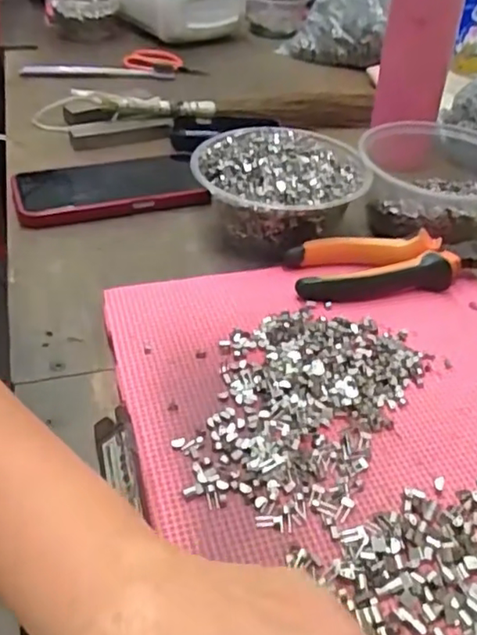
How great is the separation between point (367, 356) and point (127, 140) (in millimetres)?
385

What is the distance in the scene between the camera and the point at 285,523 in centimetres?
28.7

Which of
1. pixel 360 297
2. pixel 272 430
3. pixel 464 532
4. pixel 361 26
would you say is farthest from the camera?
pixel 361 26

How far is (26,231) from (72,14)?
0.529 m

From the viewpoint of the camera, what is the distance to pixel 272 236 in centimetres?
46.0

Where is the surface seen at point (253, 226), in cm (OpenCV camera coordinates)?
(1.2, -6.7, 45.8)

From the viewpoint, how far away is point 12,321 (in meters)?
0.416

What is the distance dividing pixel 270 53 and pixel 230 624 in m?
0.865

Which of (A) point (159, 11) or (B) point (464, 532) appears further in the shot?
(A) point (159, 11)

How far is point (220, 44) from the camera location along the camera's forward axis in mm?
918

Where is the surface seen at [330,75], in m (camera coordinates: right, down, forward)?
(0.130, -0.341, 0.880)

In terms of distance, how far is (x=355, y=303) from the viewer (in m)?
0.421

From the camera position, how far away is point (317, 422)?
33.4cm

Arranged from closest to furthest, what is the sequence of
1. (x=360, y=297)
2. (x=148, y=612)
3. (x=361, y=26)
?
1. (x=148, y=612)
2. (x=360, y=297)
3. (x=361, y=26)

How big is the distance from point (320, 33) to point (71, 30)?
34.7 centimetres

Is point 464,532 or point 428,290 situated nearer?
point 464,532

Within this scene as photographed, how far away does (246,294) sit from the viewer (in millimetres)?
421

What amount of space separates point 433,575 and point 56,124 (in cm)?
56.7

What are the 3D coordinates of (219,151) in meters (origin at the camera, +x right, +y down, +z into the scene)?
(-0.015, -0.130, 0.489)

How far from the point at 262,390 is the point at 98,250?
0.676 feet

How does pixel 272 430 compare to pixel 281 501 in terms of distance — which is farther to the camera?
pixel 272 430

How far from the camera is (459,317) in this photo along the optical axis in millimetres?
418

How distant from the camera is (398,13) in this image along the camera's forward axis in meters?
0.552
